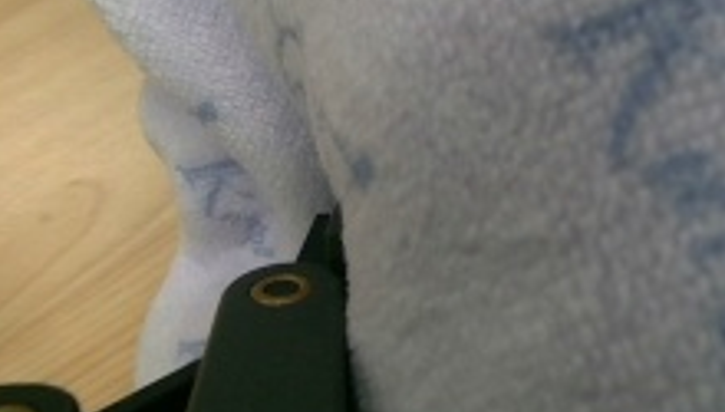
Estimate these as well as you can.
- What's the camera depth reading for the surface at (169, 390)?
- Depth: 0.081 metres.
- Find out if the surface at (489, 301) is farther than 0.1 metres from the camera
(Y/N)
- N
- Which one is farther, camera-wise: the surface at (11, 288) or the surface at (169, 44)?
- The surface at (11, 288) is further.
- Please tell me the depth of the surface at (680, 294) as seen from the camera.
- The camera is 0.050 metres from the surface at (680, 294).
- From the camera's viewpoint, is the surface at (456, 265) closer in than the surface at (288, 222)? (Y/N)
- Y
- Based on this photo, what's the distance between the surface at (169, 390) and the surface at (288, 222)?
- I'd say 0.049 metres.
